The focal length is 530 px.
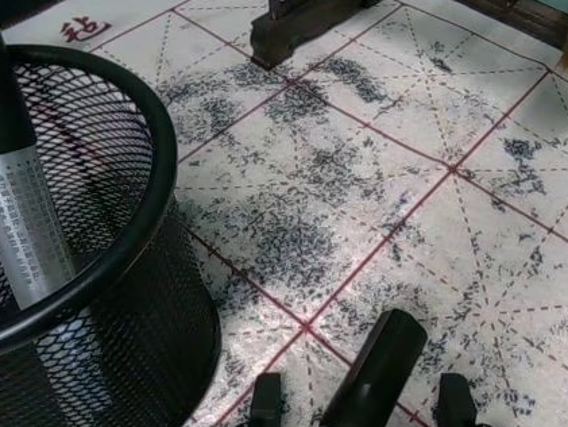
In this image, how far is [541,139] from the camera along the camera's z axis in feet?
0.798

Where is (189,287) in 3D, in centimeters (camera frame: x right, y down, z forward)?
(-2.6, 2.1, 15.3)

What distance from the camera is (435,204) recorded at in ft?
0.729

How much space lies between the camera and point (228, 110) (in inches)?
10.44

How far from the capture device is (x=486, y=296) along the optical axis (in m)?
0.195

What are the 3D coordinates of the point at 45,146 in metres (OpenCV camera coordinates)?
(-0.072, -0.020, 0.168)

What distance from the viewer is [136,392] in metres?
0.144

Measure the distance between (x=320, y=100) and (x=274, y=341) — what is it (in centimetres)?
12.9

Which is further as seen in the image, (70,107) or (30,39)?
(30,39)

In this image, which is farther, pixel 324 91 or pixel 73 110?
pixel 324 91

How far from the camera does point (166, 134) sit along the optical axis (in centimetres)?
12.2

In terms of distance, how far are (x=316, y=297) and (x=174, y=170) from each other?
99mm

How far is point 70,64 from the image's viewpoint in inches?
5.62

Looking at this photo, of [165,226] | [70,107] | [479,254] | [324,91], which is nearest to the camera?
[165,226]

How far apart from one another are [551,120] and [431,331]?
13.3cm

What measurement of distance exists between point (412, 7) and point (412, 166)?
0.127 metres

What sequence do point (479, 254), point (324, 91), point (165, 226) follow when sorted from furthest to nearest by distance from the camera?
1. point (324, 91)
2. point (479, 254)
3. point (165, 226)

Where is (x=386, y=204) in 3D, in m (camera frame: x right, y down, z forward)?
(0.044, -0.004, 0.224)

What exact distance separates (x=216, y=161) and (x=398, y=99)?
9.6 cm

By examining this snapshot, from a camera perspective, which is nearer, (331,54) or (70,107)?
(70,107)

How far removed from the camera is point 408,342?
0.558ft

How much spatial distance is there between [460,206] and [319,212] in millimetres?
61

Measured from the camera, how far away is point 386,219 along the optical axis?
0.719 ft
